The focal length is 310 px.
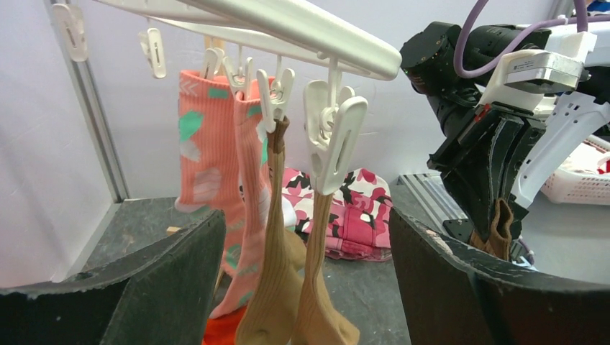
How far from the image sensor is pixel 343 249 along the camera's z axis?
57.6 centimetres

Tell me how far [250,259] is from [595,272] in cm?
65.4

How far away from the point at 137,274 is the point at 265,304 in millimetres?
321

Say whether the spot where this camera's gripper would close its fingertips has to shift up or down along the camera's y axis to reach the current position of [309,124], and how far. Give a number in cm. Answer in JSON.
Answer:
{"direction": "up", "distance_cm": 4.1}

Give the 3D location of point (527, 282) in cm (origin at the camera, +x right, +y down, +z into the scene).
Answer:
(4.3, 2.1, 6.0)

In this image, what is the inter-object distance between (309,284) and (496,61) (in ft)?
0.92

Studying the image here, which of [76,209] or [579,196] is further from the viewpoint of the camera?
[579,196]

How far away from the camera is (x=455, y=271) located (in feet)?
0.26

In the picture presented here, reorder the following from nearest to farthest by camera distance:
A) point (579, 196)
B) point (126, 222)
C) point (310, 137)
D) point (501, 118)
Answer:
point (310, 137)
point (501, 118)
point (126, 222)
point (579, 196)

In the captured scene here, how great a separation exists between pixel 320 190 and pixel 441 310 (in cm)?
7.7

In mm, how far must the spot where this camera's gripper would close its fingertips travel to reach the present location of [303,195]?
541

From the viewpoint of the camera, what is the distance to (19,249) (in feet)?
1.48

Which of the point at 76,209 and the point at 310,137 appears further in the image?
the point at 76,209

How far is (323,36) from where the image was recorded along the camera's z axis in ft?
0.39

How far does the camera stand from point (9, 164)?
1.450 ft

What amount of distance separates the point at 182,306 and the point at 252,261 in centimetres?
31.9

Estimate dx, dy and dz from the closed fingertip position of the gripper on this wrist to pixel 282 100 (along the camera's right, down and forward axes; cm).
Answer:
(-2.1, -8.0, 11.0)

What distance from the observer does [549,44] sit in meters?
0.35

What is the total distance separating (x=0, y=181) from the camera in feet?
1.40

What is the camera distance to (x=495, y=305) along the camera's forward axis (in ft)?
0.20

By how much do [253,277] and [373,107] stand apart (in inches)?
19.84

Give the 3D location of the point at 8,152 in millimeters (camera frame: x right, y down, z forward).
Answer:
(-431, -31, 441)

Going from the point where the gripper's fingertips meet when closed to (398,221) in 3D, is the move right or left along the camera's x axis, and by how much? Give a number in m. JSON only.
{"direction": "right", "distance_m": 0.038}

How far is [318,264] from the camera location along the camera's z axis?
228 mm

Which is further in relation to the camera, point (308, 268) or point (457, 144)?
point (457, 144)

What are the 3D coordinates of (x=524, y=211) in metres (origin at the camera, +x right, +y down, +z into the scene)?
(0.368, 0.065, 0.528)

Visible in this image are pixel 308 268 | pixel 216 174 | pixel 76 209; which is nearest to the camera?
pixel 308 268
